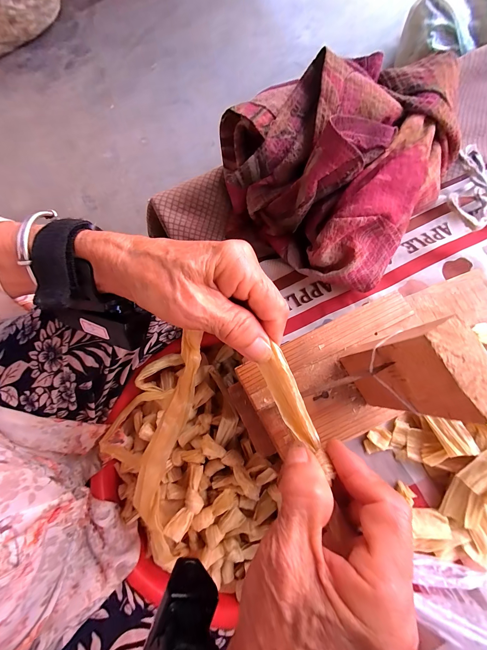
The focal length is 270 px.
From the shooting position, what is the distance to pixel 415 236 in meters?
0.284

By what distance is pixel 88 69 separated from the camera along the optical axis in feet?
2.748

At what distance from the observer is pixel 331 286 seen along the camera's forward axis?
0.888 feet

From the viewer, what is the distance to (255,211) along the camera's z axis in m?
0.246

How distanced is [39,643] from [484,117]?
2.311 feet

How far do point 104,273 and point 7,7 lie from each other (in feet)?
4.115

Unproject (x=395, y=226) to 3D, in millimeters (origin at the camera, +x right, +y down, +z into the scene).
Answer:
(127, -83, 226)

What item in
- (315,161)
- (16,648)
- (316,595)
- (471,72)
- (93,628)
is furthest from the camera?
(471,72)

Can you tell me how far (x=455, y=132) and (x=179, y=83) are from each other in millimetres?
911

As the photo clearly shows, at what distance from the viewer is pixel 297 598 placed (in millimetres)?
114

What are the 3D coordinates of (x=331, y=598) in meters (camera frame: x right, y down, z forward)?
(0.036, 0.112, 0.110)

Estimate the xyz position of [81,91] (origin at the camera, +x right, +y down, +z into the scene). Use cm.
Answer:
(-50.3, -72.4, 83.6)

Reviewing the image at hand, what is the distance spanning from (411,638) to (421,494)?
0.162 metres

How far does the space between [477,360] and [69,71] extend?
127.7 cm

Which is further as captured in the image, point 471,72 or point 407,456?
point 471,72

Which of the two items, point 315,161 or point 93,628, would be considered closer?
point 315,161

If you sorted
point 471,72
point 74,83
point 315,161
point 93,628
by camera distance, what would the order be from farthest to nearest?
1. point 74,83
2. point 471,72
3. point 93,628
4. point 315,161

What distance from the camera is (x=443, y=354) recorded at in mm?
112

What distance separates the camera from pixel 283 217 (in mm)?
237

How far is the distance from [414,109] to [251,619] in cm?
34.7

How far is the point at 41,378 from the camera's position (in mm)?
255

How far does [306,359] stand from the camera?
218 mm

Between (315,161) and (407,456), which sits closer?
(315,161)
